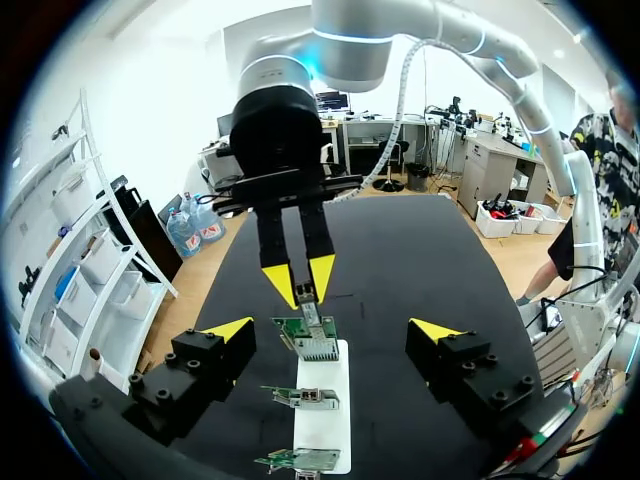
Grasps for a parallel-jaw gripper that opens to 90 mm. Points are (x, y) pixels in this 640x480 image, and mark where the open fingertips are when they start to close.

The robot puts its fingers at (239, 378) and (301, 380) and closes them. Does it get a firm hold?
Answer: No

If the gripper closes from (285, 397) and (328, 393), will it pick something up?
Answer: No

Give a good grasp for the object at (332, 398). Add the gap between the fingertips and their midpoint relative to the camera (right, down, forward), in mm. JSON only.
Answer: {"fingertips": [[305, 383], [307, 411]], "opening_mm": 38, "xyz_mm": [-27, 179, 198]}

